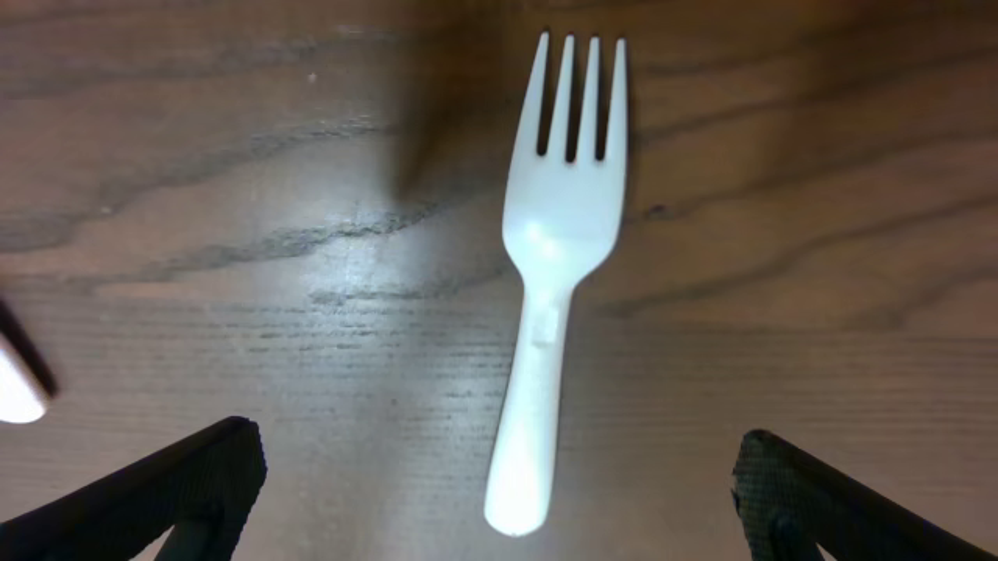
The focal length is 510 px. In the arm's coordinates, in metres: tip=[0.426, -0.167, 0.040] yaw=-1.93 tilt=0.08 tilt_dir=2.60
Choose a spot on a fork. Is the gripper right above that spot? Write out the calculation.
Fork: pixel (563, 209)
Spot straight below the gripper: (497, 316)
Error right in the picture: about 0.015 m
Error up in the picture: about 0.034 m
Picture right, in the arm's axes = (cos(yaw), sin(yaw)) = (cos(-1.93), sin(-1.93)) = (-0.352, -0.936)
Picture up, in the arm's axes = (-sin(yaw), cos(yaw)) = (0.936, -0.352)
Move = error right * picture right + error up * picture up = 0.015 * (-0.352, -0.936) + 0.034 * (0.936, -0.352) = (0.027, -0.026) m
New position = tip + move = (0.426, -0.167) + (0.027, -0.026) = (0.453, -0.193) m
Length of the move = sqrt(0.027^2 + (-0.026)^2) = 0.037 m
Lined up (within 0.02 m)? 0.037 >= 0.02, so no
